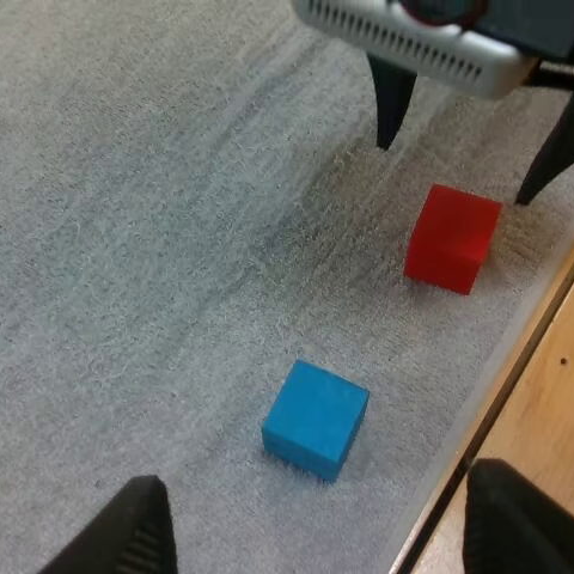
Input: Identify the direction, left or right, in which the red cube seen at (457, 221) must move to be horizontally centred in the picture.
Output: Left
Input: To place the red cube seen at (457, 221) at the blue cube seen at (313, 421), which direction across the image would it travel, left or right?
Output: Left
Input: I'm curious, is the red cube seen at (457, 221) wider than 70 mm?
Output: No
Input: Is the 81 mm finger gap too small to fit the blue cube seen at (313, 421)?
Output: No
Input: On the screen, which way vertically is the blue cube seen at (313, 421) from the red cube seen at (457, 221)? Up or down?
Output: Down
